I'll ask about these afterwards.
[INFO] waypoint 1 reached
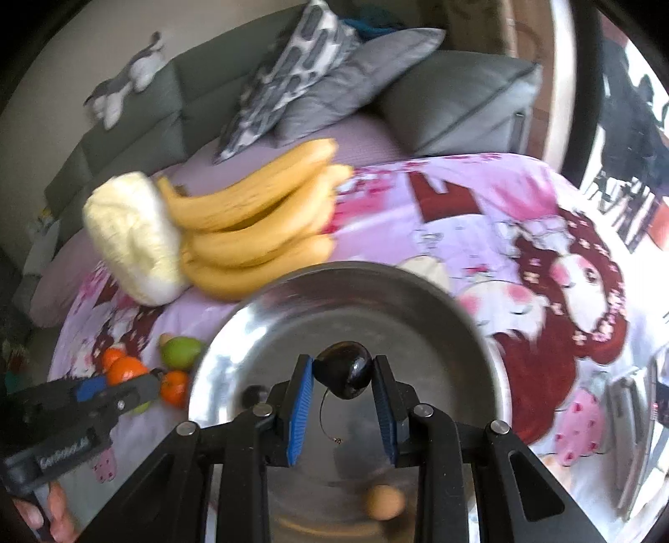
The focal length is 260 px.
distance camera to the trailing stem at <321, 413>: 18.3 centimetres
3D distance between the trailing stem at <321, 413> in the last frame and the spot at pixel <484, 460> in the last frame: 14.2 centimetres
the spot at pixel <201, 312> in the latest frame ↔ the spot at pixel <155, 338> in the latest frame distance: 8.3 centimetres
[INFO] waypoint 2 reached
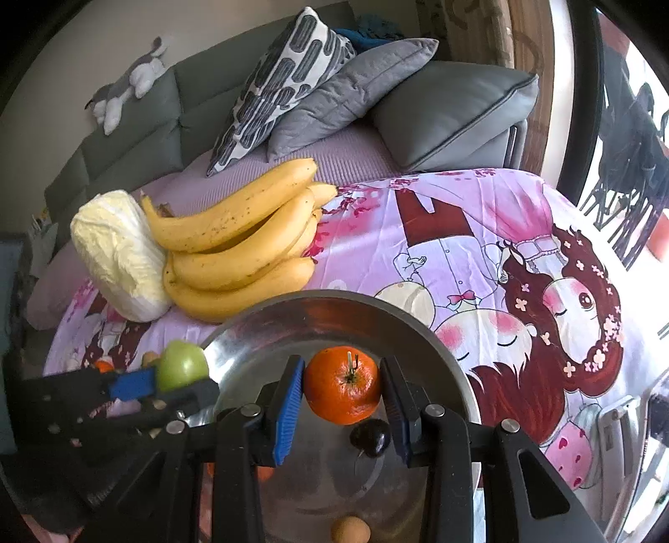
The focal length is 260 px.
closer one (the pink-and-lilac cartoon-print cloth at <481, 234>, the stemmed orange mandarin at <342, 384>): the stemmed orange mandarin
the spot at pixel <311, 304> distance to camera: 21.0 centimetres
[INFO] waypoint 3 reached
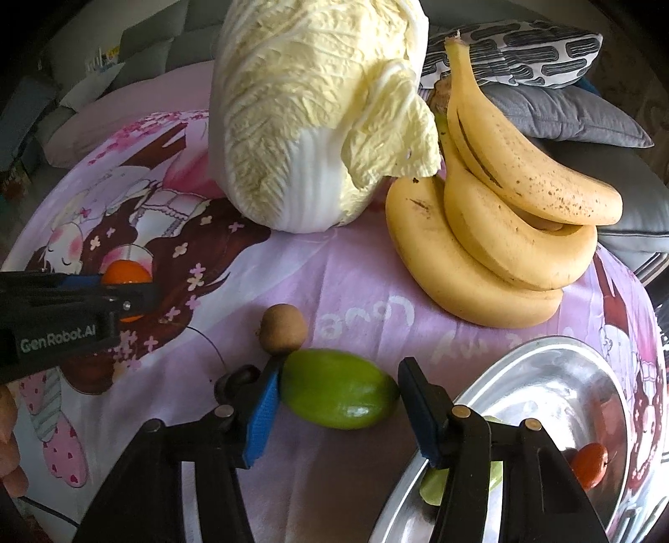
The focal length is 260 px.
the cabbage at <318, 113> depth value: 8.0 centimetres
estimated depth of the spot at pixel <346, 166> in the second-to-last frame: 41.0 centimetres
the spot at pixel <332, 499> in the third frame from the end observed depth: 14.2 centimetres
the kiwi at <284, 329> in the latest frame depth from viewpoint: 12.2 centimetres
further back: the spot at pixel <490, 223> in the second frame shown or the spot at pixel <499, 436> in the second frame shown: the spot at pixel <490, 223> in the second frame shown
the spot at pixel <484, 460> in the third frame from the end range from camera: 6.1 centimetres
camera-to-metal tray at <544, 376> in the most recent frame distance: 12.4 centimetres
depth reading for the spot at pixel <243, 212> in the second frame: 21.3 centimetres
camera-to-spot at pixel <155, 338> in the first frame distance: 26.3 centimetres
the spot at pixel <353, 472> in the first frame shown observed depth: 15.3 centimetres
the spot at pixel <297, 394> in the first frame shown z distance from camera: 9.2 centimetres
